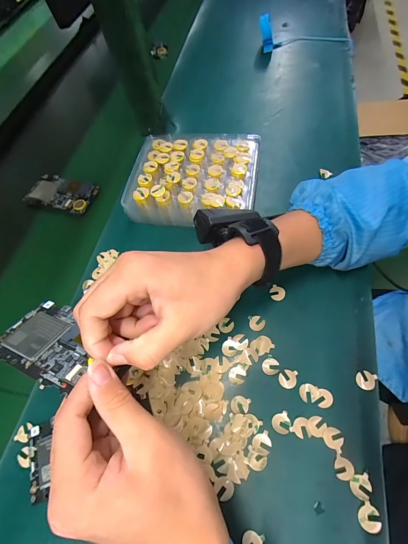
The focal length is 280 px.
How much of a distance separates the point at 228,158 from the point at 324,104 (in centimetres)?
25.7

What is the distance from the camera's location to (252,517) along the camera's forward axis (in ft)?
0.78

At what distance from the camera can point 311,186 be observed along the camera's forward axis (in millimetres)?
288

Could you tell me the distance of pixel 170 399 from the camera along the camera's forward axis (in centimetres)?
28.4

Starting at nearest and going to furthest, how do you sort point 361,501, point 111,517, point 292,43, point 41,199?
1. point 111,517
2. point 361,501
3. point 41,199
4. point 292,43

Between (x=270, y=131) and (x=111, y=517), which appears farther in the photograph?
(x=270, y=131)

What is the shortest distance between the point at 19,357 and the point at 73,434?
97 mm

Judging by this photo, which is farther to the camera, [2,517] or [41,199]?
[41,199]

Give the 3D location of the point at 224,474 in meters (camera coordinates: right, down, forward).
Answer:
(0.019, 0.185, 0.252)

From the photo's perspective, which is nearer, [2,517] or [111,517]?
[111,517]

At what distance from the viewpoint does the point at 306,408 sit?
26.9 cm

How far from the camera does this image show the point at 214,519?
6.90 inches

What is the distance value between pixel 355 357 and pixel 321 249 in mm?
118

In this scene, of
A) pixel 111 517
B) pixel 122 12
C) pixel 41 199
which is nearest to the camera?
pixel 111 517

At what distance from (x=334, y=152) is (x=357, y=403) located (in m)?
0.37

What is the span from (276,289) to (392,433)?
1.274 ft

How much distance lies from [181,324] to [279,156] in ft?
1.15

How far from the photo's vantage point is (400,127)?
68.3 cm

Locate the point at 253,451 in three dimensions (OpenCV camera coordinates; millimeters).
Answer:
(46, 167, 257)

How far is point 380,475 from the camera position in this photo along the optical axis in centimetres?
24.1

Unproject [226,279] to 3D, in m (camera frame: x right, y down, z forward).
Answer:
(0.018, 0.006, 0.218)

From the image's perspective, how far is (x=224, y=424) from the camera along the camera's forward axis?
27.2cm

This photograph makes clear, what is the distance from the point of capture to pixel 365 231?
0.27m
